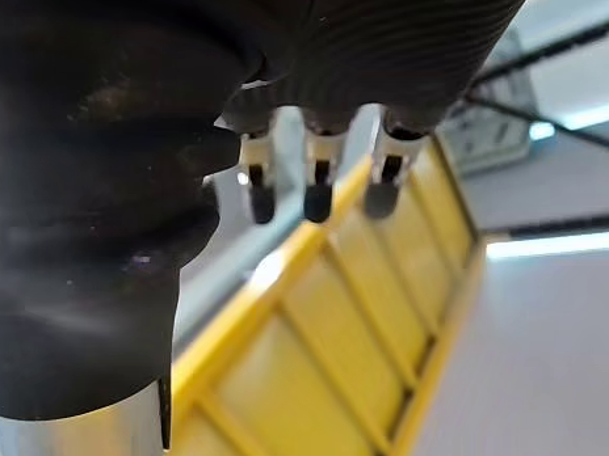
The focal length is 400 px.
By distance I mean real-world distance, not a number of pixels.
- How far off is pixel (x=33, y=405) from pixel (x=453, y=76)?
- approx. 4.1 inches
- Tell me the distance between the camera and pixel (x=453, y=76).
- approx. 3.6 inches
- Distance of pixel (x=276, y=72) from the lens?
- approx. 2.9 inches
- I'd like the distance from the camera to pixel (x=33, y=405).
- approx. 2.4 inches
- Depth reading at pixel (x=481, y=19)?
- approx. 3.1 inches
- Looking from the camera, how much further away is pixel (x=298, y=87) than pixel (x=208, y=17)?
- approx. 1.7 inches
- What's the range from the camera to pixel (x=200, y=161)?
- approx. 2.5 inches
